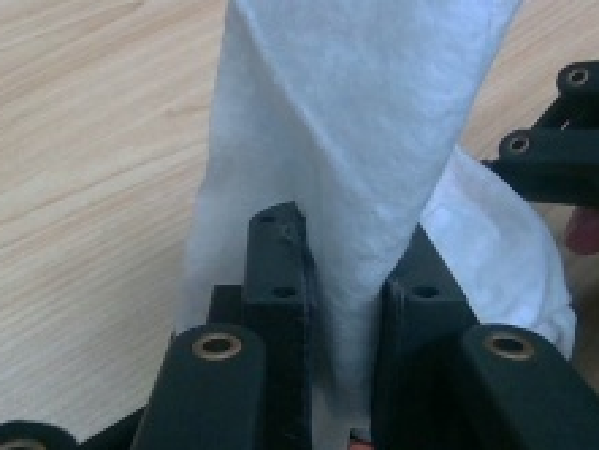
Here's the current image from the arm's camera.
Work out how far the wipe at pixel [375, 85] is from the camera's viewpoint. 7.6 cm
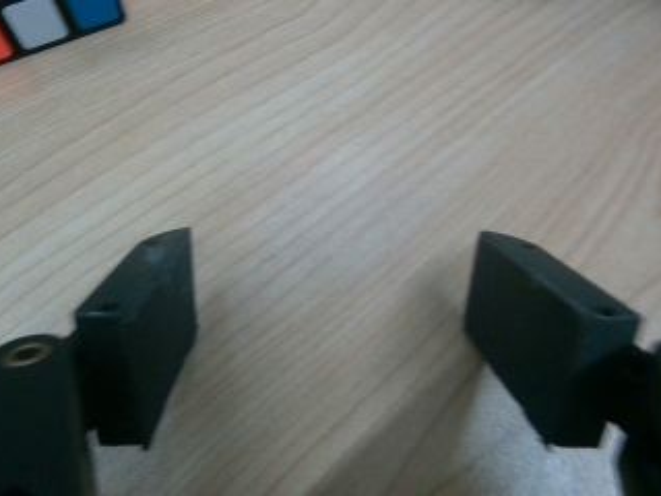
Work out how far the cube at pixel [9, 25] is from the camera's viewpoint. 13.0 cm
